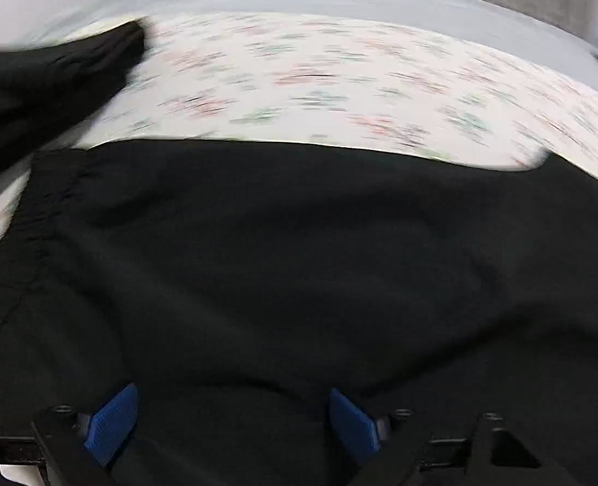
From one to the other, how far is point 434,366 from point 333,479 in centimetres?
6.1

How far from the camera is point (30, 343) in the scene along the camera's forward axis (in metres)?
0.144

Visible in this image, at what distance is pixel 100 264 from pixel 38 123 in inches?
5.85

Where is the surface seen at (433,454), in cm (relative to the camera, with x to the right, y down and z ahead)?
(3.3, 4.8, 8.5)

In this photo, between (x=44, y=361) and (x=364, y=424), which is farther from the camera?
(x=44, y=361)

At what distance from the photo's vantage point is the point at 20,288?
163 millimetres

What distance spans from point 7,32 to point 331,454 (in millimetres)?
1493

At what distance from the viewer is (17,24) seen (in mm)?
1012

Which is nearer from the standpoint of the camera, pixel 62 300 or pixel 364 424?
pixel 364 424

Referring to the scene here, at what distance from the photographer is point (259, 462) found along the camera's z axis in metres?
0.122

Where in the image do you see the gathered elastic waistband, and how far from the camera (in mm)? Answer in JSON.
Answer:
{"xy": [37, 235], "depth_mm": 185}

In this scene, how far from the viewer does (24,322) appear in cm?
15.0

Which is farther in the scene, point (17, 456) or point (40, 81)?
point (40, 81)

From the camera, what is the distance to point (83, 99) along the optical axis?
27.2 cm

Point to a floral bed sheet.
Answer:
(326, 72)

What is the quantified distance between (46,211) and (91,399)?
4.61 inches

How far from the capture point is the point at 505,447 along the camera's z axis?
0.273ft

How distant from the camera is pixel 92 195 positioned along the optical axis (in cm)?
20.0

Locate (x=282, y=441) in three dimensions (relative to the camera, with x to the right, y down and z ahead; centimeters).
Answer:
(-0.4, 6.6, 12.7)
